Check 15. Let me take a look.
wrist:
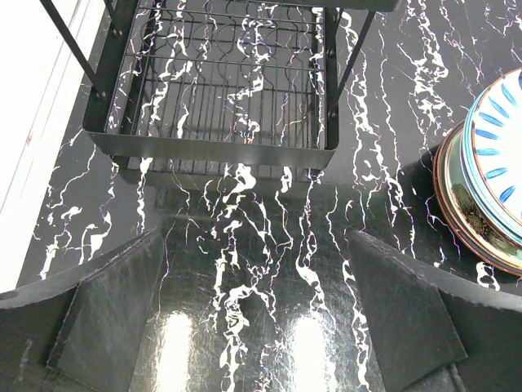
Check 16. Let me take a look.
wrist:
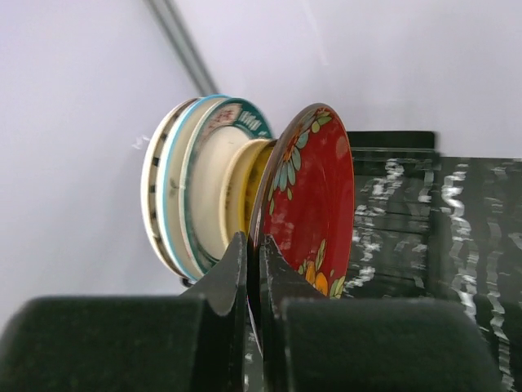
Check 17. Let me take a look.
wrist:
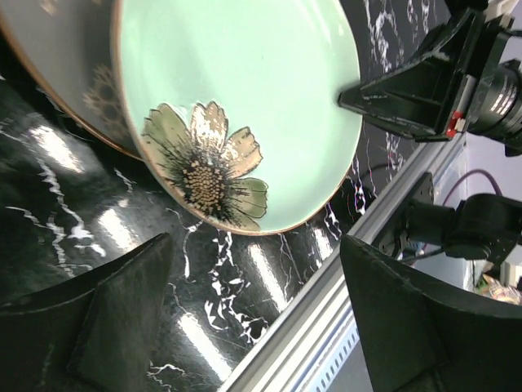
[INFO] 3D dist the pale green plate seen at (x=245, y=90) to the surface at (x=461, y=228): 36 centimetres
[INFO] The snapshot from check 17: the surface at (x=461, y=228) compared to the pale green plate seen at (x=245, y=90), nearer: The pale green plate seen at (x=245, y=90)
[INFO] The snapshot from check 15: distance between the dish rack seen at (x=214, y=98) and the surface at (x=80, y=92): 18 centimetres
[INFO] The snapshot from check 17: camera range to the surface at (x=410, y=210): 49 centimetres
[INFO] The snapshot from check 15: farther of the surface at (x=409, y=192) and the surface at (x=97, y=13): The surface at (x=97, y=13)
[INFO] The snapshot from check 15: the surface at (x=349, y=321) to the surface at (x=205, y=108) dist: 32 centimetres
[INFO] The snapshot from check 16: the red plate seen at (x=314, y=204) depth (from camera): 21 centimetres
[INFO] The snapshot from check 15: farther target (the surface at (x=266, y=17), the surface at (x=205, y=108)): The surface at (x=266, y=17)
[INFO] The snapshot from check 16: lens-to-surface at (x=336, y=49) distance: 49 centimetres
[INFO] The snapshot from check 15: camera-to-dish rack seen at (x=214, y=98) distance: 44 centimetres
